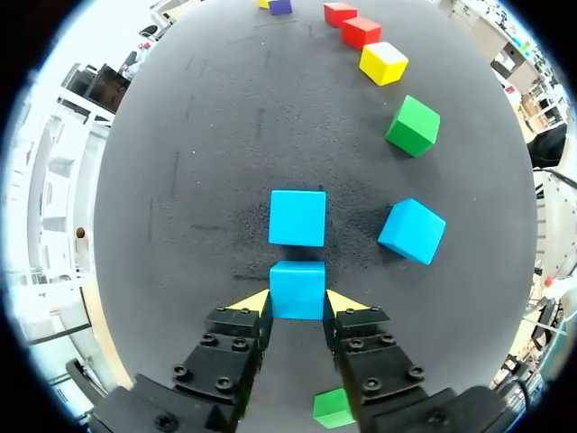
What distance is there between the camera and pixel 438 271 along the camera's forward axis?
11.9cm

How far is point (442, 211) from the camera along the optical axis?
0.12 m

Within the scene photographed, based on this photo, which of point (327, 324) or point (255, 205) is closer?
point (327, 324)

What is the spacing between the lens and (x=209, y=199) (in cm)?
14.4

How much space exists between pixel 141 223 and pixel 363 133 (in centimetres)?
23.3

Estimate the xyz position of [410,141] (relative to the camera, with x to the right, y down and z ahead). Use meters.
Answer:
(0.082, -0.057, 0.110)

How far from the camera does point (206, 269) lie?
0.14 metres

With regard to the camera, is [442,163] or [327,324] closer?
[327,324]

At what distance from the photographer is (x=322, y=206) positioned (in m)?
0.10

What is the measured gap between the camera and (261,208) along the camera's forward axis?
138 mm

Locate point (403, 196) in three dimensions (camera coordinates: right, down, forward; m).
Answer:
(0.080, -0.019, 0.126)

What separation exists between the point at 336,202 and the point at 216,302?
12.7cm

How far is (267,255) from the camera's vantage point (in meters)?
0.14

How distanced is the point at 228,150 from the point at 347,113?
103mm

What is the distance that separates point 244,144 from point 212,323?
0.13m

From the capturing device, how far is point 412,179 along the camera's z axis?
0.12 meters

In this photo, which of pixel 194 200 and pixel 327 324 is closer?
pixel 327 324

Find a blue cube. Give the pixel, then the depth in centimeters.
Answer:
[297,290], 9.9 centimeters
